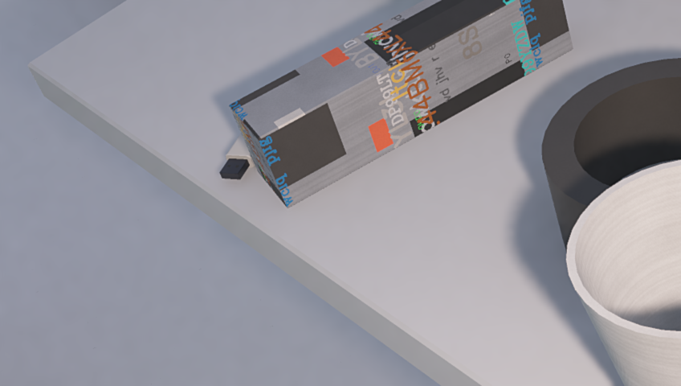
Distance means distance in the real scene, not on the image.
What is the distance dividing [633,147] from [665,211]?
117 millimetres

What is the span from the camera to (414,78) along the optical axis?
2.160ft

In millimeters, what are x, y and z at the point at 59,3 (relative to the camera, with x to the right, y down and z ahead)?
(-533, -359, 2464)

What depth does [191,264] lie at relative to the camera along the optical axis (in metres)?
1.75

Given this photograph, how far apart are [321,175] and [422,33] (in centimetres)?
8.9

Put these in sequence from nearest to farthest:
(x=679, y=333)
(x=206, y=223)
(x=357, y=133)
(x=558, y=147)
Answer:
(x=679, y=333)
(x=558, y=147)
(x=357, y=133)
(x=206, y=223)

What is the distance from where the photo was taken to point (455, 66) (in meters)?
0.67

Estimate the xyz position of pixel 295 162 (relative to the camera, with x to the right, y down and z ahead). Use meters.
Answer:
(-0.022, -0.016, 0.652)

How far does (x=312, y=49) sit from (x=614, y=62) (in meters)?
0.19

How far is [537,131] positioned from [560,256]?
0.09m

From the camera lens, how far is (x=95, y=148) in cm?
204.4

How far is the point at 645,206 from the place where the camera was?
0.48m

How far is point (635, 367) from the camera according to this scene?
445 millimetres

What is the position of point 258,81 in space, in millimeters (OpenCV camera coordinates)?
(-48, -65, 763)

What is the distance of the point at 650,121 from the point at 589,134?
1.33 inches

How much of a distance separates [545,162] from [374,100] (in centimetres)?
12.5

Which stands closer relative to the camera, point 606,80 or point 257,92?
point 606,80

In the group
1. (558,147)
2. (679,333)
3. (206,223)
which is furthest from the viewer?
(206,223)

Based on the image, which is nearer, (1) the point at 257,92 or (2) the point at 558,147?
(2) the point at 558,147

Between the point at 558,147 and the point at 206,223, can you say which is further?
the point at 206,223

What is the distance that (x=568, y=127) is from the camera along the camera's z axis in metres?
0.57

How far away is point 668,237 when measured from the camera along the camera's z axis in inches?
19.40

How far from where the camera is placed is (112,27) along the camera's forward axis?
0.87m
